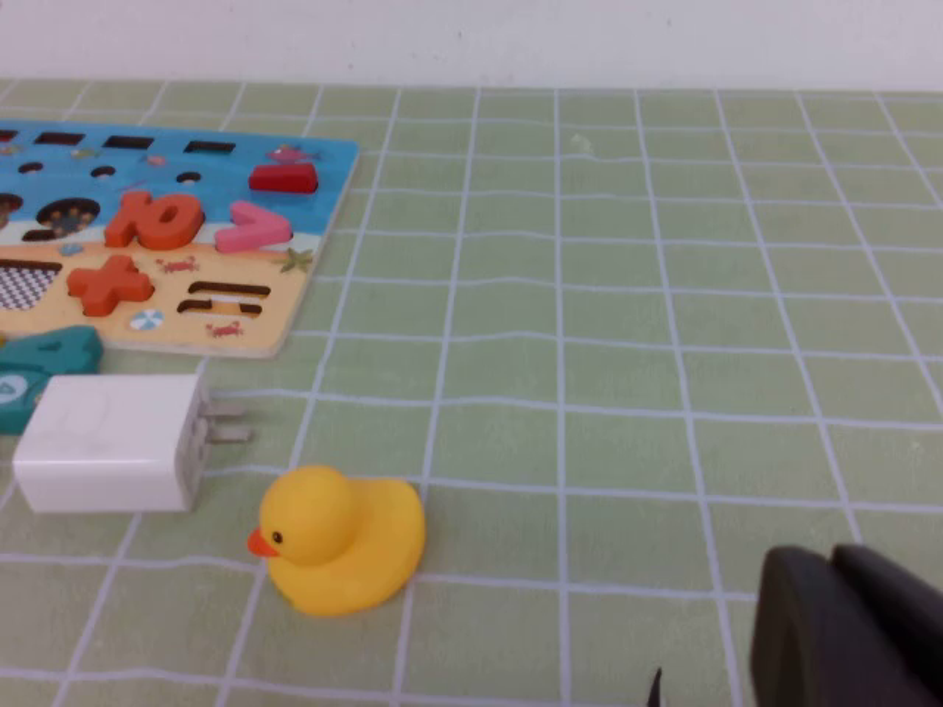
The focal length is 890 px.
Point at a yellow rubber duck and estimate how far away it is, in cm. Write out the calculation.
Location: (342, 541)
Edges: (258, 528), (418, 559)
Span in pixels = sqrt((418 - 258)^2 + (559 - 528)^2) = 163 px
Actual span: about 5.3 cm
Distance from the camera = focal length * actual span / span in pixels = 890 * 5.3 / 163 = 28.9 cm
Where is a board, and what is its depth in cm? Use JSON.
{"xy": [192, 298], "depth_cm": 39.5}
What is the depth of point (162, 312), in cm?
38.8
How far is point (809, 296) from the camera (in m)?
0.413
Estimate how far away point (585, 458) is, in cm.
33.6
